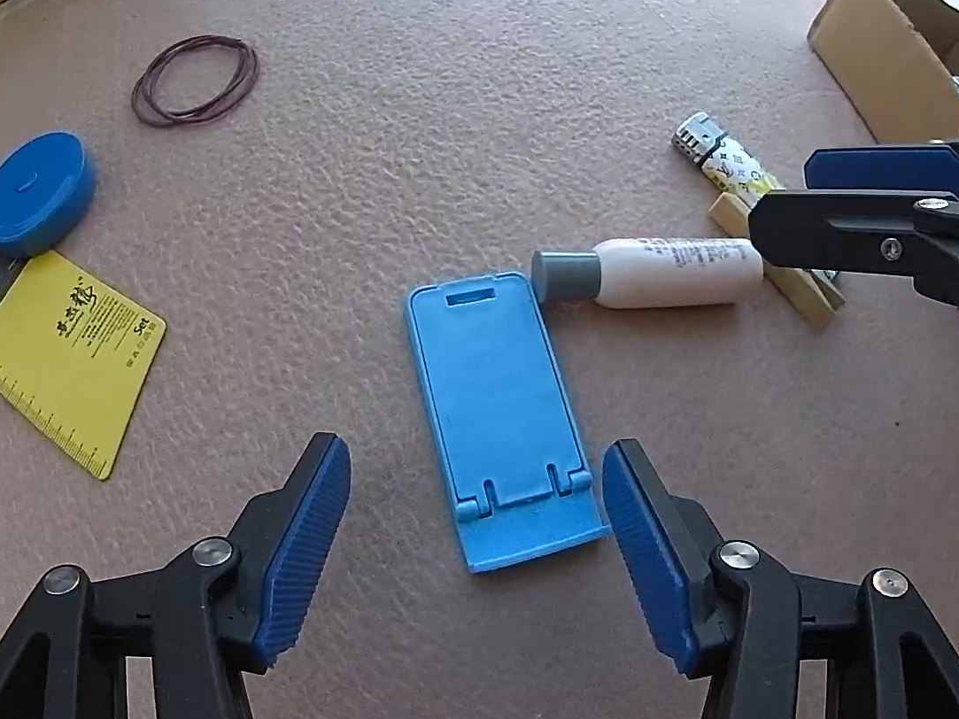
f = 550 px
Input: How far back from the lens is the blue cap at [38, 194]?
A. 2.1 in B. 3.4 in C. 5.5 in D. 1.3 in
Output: C.
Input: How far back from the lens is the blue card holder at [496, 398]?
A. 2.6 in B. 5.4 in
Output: B.
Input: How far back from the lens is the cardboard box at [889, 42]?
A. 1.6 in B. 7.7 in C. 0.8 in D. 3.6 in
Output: B.
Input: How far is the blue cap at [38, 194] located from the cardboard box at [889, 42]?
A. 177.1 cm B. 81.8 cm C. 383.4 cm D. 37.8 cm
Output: D.
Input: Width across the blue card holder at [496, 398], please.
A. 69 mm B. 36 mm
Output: B.
